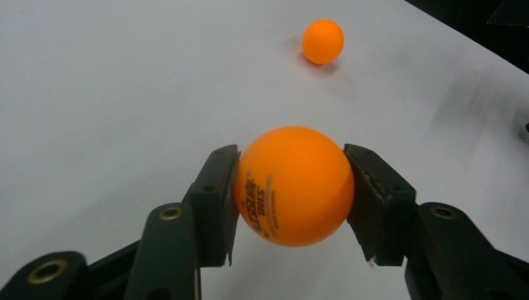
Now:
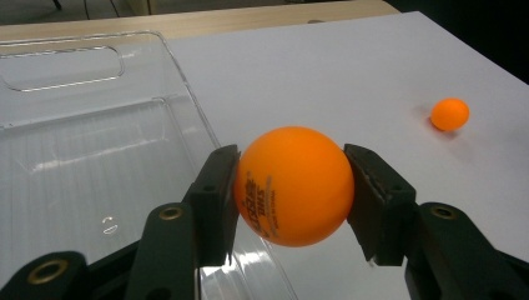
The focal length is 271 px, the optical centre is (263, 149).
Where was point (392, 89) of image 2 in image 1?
[255, 21]
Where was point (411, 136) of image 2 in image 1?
[279, 79]
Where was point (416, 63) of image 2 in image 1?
out of view
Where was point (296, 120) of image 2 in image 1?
[98, 83]
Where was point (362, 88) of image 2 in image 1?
[213, 24]
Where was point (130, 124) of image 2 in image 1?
out of view
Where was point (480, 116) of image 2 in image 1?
[363, 43]
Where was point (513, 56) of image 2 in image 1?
out of view
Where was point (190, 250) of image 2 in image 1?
on the gripper
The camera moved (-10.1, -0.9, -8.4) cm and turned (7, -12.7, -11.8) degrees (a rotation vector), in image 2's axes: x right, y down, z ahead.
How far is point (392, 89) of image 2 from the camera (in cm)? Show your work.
Same point in image 1: (255, 21)
Lens distortion: small
With the camera's turn undone = (255, 21) rotated by (-7, 12.7, 11.8) degrees = (337, 64)
Shift in x = 337 − 392 = -55 px
Pixels from centre = 337 − 263 = 74 px
Depth = (focal length × move right − pixels from centre × move ahead) / shift = (271 × (-10.1) − 74 × (-8.4)) / (-55) = (-2737.1 − (-621.6)) / (-55) = -2115.5 / (-55) = 38.5 cm
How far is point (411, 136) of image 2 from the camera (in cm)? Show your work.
Same point in image 1: (279, 79)
Lens distortion: small
With the camera's turn undone = (279, 79) rotated by (-7, 12.7, 11.8) degrees = (351, 122)
Shift in x = 351 − 411 = -60 px
Pixels from centre = 351 − 263 = 88 px
Depth = (focal length × move right − pixels from centre × move ahead) / shift = (271 × (-10.1) − 88 × (-8.4)) / (-60) = (-2737.1 − (-739.2)) / (-60) = -1997.9 / (-60) = 33.3 cm
